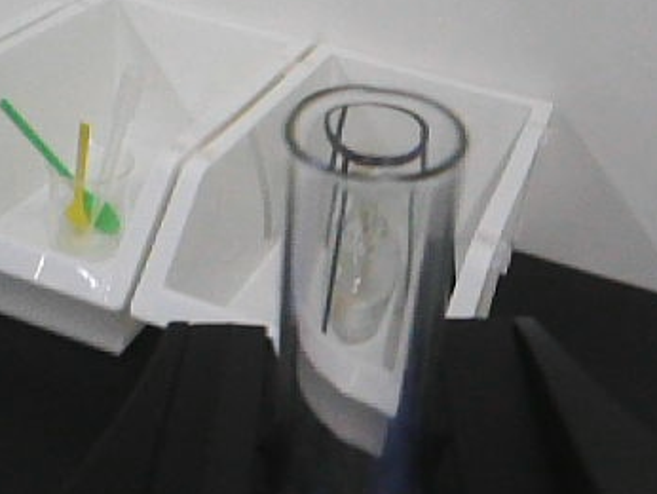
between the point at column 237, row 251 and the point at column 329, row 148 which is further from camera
the point at column 237, row 251

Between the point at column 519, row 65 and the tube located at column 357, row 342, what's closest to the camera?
the tube located at column 357, row 342

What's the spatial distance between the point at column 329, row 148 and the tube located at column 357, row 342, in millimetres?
20 mm

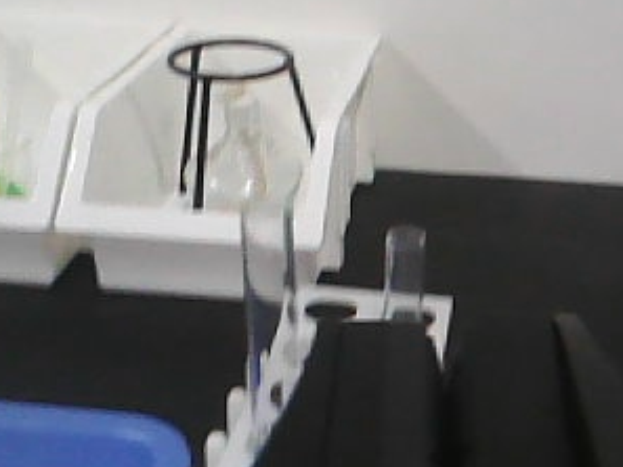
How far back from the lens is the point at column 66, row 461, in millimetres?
503 mm

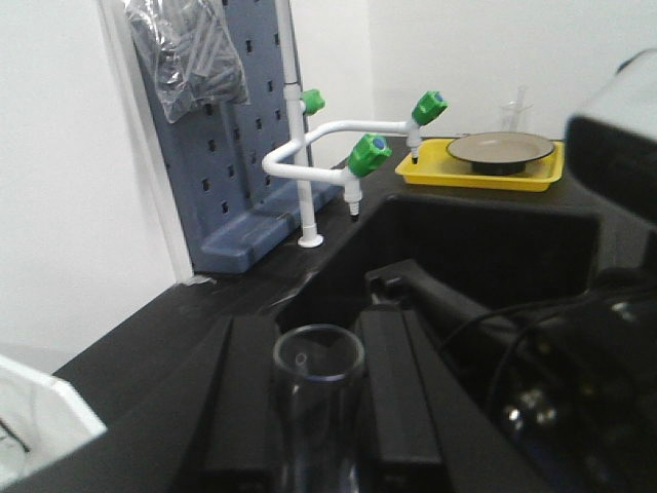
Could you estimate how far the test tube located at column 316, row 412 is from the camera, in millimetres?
99 mm

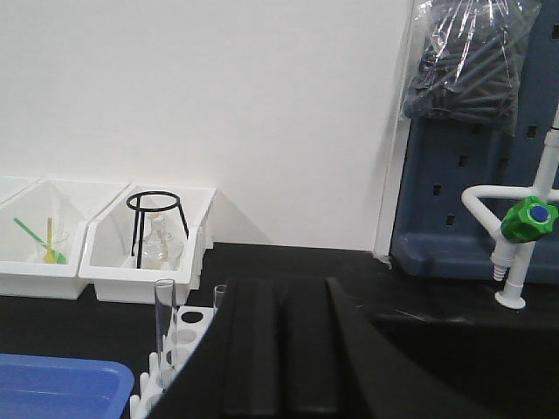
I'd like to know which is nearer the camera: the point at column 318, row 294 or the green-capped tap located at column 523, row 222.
the point at column 318, row 294

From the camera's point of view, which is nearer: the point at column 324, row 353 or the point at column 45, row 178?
the point at column 324, row 353

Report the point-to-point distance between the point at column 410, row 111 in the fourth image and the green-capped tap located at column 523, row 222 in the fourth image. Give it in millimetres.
277 mm

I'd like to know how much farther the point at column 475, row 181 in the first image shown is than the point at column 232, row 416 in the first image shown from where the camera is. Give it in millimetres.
494 mm

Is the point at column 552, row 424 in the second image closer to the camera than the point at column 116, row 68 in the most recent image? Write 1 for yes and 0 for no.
1

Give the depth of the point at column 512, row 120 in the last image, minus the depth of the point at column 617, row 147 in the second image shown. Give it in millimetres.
-117 mm

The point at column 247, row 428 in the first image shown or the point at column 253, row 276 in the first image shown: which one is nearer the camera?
the point at column 247, row 428 in the first image shown

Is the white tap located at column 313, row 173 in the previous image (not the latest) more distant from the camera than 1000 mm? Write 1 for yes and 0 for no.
0

